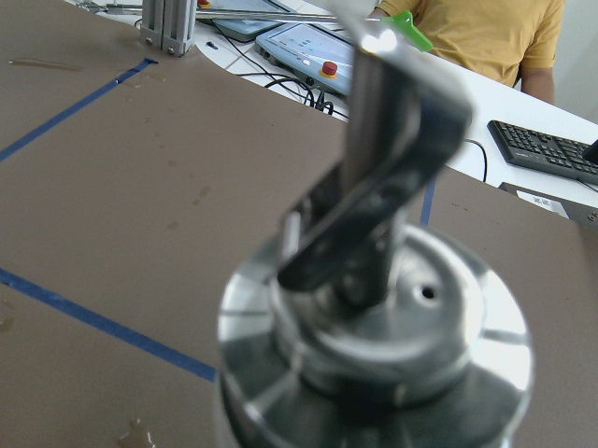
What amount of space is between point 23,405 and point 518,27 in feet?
4.827

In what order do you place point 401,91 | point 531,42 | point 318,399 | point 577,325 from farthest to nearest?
point 531,42, point 577,325, point 318,399, point 401,91

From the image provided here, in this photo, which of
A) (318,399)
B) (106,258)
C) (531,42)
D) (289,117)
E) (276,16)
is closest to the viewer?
(318,399)

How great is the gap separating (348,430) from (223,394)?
3.8cm

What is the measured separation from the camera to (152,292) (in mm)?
338

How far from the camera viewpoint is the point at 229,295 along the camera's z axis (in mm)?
145

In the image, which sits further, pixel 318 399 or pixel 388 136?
pixel 318 399

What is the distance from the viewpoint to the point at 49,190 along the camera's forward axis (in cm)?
37.7

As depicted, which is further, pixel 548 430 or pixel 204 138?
pixel 204 138

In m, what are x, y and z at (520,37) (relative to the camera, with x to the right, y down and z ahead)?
(0.661, -0.554, 1.290)

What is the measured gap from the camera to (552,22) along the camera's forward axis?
1.325 metres

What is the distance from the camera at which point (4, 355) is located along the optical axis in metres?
0.278

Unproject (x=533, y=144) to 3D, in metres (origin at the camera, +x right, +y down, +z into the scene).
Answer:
(0.490, -0.165, 0.904)

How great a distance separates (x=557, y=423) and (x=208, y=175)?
15.24 inches

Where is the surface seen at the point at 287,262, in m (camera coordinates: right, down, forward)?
(-0.004, 0.011, 0.123)

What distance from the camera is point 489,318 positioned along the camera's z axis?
136 millimetres

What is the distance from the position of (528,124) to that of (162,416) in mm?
1012

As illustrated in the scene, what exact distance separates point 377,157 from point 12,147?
1.366 feet

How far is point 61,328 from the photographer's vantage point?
30.0cm

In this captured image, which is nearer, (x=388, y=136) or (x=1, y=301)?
(x=388, y=136)

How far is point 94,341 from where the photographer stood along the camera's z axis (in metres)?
0.300

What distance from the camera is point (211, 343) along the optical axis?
323mm

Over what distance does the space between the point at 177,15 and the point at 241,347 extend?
0.524 meters
